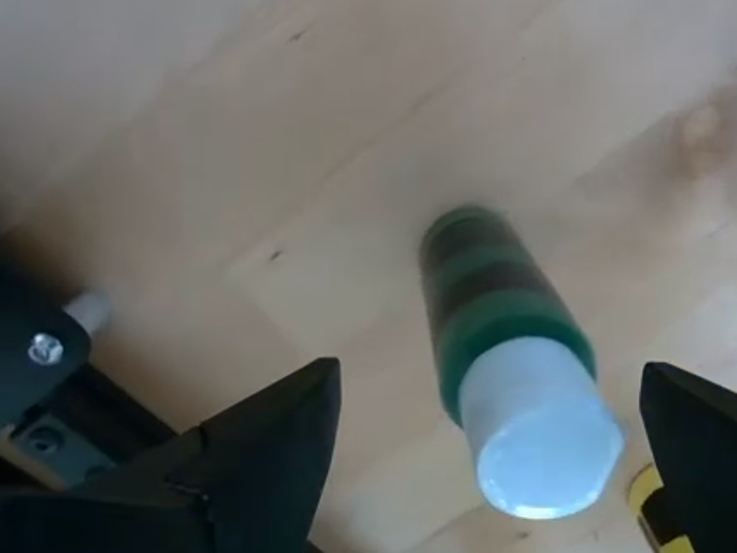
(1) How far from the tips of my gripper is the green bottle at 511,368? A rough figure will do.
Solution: Approx. 9 millimeters.
